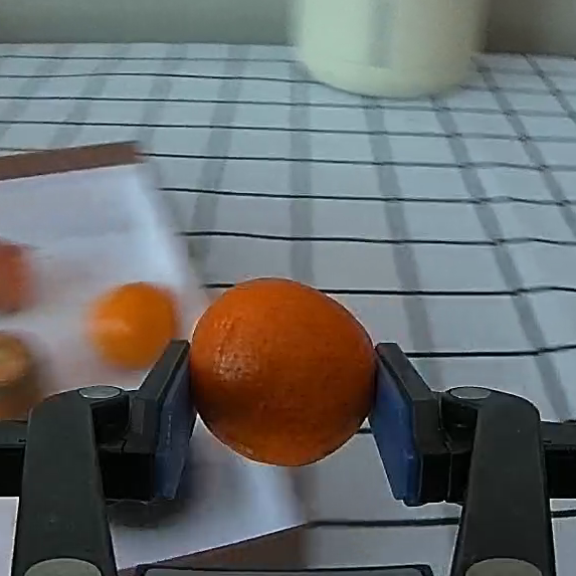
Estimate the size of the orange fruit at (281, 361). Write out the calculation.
Physical span: about 3.4 cm
Opposite edges: (281, 279), (281, 464)
Apparent span = 464 - 279 = 185 px
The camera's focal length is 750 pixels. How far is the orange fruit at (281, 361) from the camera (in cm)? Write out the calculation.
Depth = focal length * physical span / apparent span = 750 * 3.4 / 185 = 13.8 cm
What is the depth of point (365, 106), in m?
0.497
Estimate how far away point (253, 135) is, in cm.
45.4
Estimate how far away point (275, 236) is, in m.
0.357
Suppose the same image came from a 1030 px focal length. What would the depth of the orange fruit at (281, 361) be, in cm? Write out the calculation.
Depth = focal length * physical span / apparent span = 1030 * 3.4 / 185 = 18.9 cm
